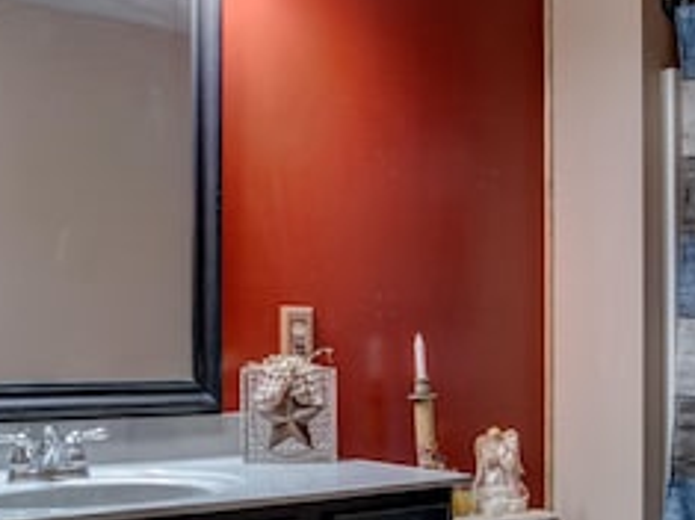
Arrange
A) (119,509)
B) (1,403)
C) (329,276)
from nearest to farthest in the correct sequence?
(119,509)
(1,403)
(329,276)

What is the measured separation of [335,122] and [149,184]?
0.52 m

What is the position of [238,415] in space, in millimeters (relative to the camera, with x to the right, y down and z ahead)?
(-242, 346, 2162)

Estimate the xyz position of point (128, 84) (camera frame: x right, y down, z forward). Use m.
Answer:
(-0.45, -0.36, 2.10)

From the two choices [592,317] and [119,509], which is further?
[592,317]

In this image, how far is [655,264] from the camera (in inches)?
98.7

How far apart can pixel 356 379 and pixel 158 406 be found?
0.53 metres

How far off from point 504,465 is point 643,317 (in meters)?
0.51

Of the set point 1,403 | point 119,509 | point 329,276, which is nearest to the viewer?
point 119,509

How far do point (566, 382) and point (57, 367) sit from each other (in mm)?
1380

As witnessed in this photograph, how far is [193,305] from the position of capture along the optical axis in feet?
6.97

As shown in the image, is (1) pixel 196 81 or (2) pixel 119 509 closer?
(2) pixel 119 509

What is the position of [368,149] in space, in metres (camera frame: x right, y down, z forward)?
(0.05, -0.26, 2.45)

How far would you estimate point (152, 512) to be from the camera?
4.91ft

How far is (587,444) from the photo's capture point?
2.59m

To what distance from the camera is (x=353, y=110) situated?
244 cm

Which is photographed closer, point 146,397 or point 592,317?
point 146,397

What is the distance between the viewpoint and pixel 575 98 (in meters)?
2.72

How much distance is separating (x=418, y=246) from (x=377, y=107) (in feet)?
1.17

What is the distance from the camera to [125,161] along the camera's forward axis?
6.81ft

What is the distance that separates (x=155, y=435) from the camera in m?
2.05

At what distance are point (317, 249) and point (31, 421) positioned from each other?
782 millimetres

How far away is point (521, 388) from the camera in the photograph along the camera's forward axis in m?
2.66
